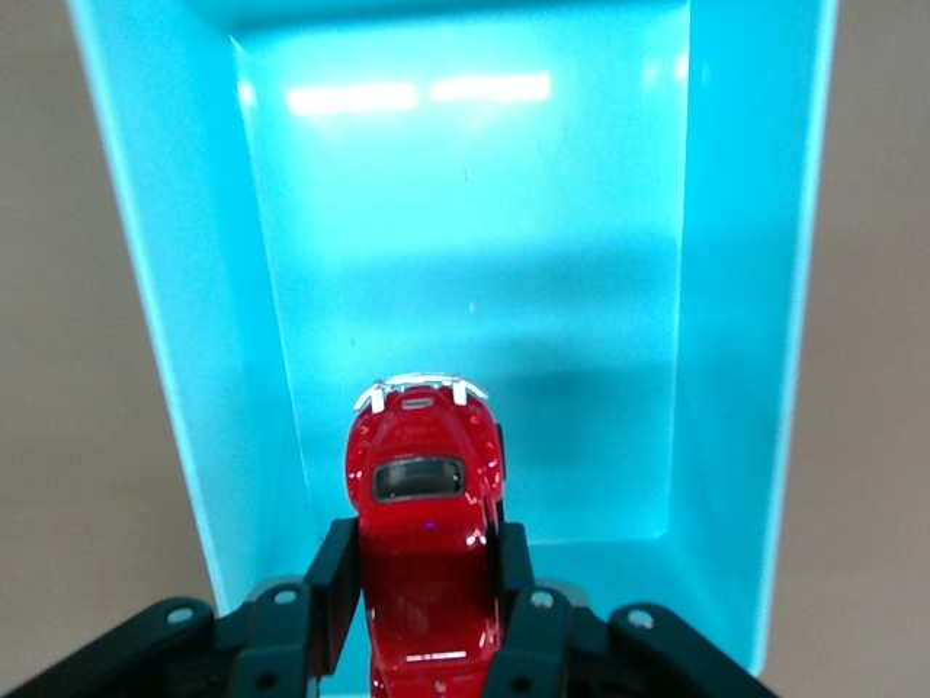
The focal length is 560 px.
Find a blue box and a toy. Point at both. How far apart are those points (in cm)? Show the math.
Blue box: at (547, 202), depth ~ 28.9 cm
Toy: at (425, 457), depth ~ 14.9 cm
Gap in the image plane ~ 11.7 cm
Depth gap = 28.9 - 14.9 = 14.0 cm
Total distance = sqrt(gap in the image plane**2 + depth gap**2) = sqrt(11.7**2 + 14.0**2) = 18.2 cm
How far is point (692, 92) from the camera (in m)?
0.269
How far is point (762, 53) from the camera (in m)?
0.209
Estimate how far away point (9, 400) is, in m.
0.324
